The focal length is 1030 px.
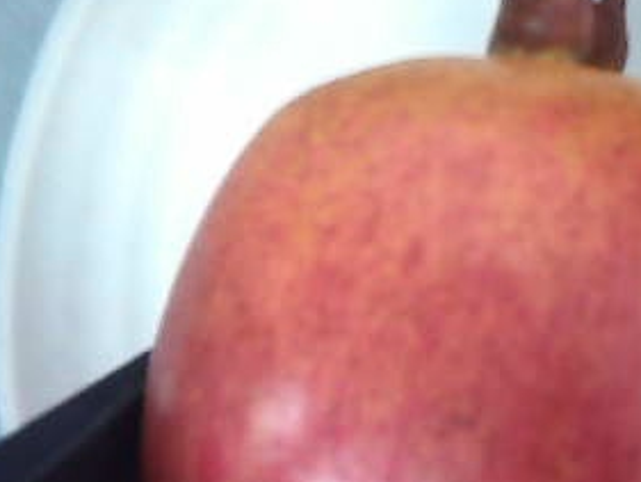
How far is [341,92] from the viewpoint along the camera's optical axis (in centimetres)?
10.3

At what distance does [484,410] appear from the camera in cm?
8.2

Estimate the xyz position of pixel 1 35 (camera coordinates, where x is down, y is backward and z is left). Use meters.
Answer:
(-0.040, -0.212, 0.061)

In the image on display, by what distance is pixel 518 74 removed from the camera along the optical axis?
3.88 inches

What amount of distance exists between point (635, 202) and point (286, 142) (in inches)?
1.37

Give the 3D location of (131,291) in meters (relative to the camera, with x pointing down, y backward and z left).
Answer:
(0.009, -0.198, 0.034)

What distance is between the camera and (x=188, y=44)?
0.185 m

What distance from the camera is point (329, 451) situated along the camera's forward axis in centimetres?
8.5

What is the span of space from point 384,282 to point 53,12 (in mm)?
140

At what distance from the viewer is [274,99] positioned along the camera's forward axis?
0.185 m

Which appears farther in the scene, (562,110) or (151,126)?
(151,126)

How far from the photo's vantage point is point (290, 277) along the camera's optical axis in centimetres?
9.2

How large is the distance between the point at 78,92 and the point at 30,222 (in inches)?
0.98

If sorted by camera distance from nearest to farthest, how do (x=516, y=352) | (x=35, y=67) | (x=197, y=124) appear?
(x=516, y=352)
(x=197, y=124)
(x=35, y=67)

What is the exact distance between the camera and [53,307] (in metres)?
0.199

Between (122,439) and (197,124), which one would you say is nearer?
(122,439)

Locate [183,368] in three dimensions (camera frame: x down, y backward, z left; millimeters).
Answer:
(11, -98, 12)

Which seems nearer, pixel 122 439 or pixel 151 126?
pixel 122 439

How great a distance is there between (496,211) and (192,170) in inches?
4.38

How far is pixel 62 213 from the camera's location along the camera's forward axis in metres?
0.195

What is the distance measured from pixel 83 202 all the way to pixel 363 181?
0.112 meters

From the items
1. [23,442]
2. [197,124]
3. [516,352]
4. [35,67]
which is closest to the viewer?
[516,352]
